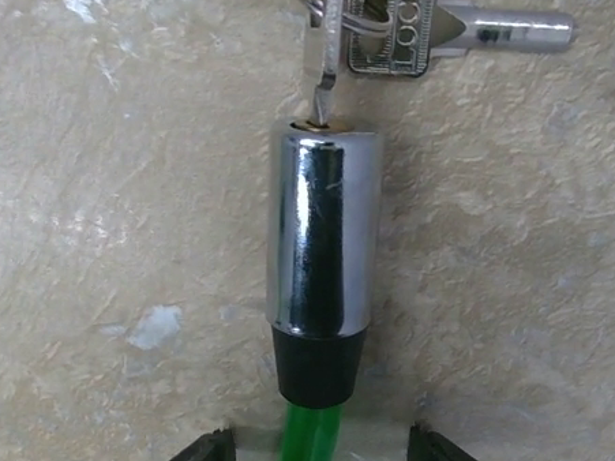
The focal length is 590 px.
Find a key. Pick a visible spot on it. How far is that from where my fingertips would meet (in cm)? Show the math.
Where the fingertips would meet: at (321, 455), depth ~ 14.6 cm
Key: at (442, 27), depth ~ 10.9 cm
Forward = object depth - fingertip depth = 10.9 - 14.6 = -3.7 cm
Right of the fingertips ~ 2.3 cm
Down from the fingertips ~ -8.8 cm
Total distance = sqrt(forward**2 + right**2 + down**2) = sqrt((-3.7)**2 + 2.3**2 + (-8.8)**2) = 9.8 cm
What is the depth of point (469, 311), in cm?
13.6
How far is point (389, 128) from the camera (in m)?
0.119
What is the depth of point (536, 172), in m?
0.121
